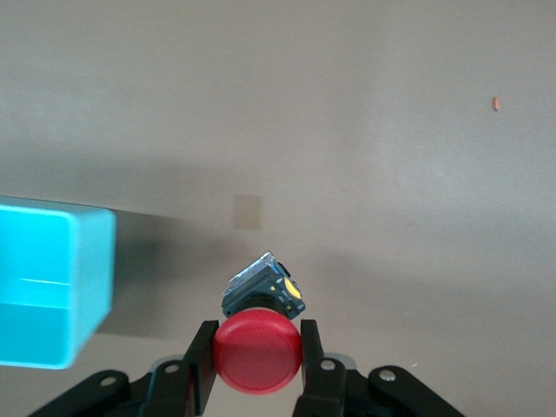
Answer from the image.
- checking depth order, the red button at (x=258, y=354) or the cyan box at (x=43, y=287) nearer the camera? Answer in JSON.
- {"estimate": "red button"}
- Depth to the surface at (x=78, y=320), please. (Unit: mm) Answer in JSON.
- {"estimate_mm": 243}
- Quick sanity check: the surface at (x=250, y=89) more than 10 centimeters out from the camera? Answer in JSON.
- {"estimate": true}
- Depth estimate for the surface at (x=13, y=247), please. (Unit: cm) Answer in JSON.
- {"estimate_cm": 29.0}
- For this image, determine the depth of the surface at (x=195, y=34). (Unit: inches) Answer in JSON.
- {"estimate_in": 10.6}
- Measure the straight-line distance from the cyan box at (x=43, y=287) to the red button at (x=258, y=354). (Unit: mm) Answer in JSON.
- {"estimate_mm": 250}
